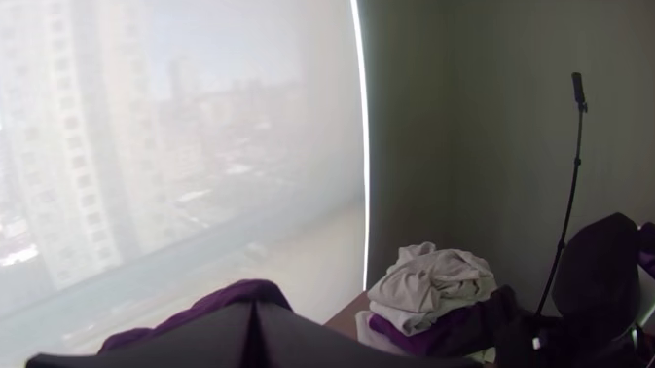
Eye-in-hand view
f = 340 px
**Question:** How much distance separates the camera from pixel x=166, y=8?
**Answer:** 21.8 inches.

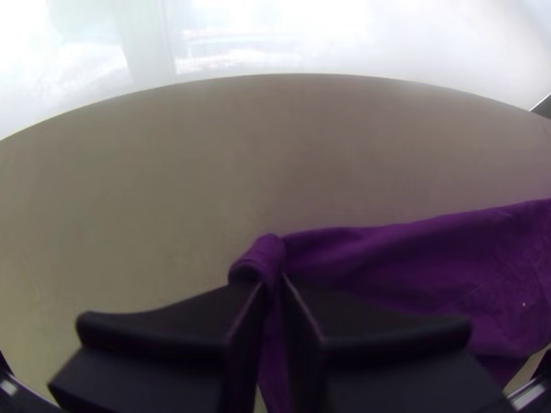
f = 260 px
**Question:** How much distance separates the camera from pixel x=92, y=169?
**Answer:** 5.9 inches.

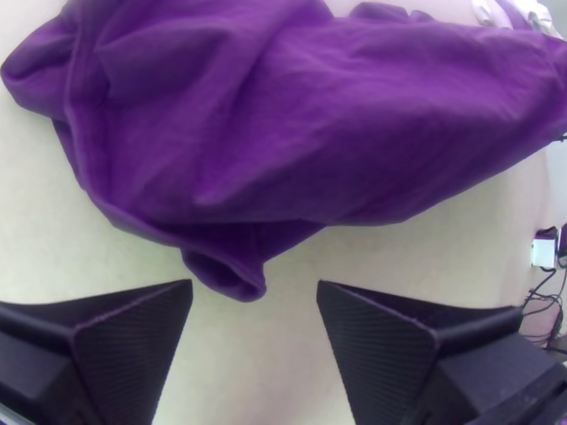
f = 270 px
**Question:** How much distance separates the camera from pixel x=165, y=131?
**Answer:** 3.3 inches.

